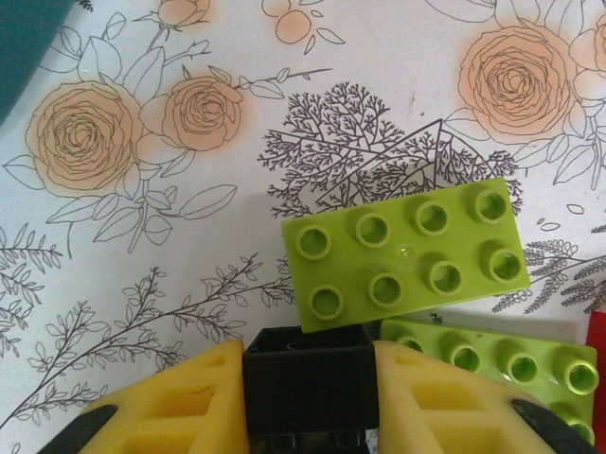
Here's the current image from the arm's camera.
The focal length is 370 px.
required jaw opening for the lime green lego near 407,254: 3.1 centimetres
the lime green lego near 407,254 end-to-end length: 6.2 centimetres
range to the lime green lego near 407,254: 9.9 centimetres
